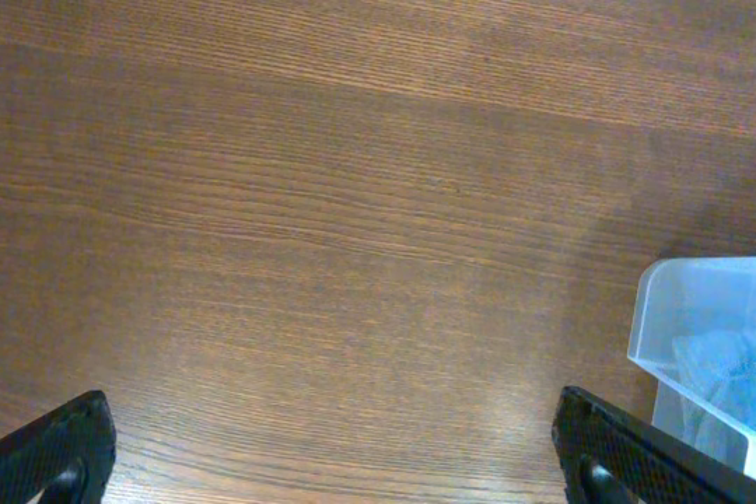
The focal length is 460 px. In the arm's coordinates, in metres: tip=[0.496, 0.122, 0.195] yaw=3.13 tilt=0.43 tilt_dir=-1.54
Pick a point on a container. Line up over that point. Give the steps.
Container: pixel (707, 326)
Where the gripper would land: (342, 297)
Error right in the picture ≈ 0.235 m
Error up in the picture ≈ -0.015 m
Picture right, in the arm's axes = (cos(yaw), sin(yaw)) = (cos(3.13), sin(3.13)) = (-1.000, 0.012)
Picture up, in the arm's axes = (-sin(yaw), cos(yaw)) = (-0.012, -1.000)
Move = error right · picture right + error up · picture up = 0.235 · (-1.000, 0.012) + (-0.015) · (-0.012, -1.000) = (-0.235, 0.018) m
New position = tip + move = (0.496, 0.122) + (-0.235, 0.018) = (0.261, 0.140) m
Distance to move = √((-0.235)² + 0.018²) = 0.236 m
Already lined up (within 0.02 m)? 0.236 ≥ 0.02, so no
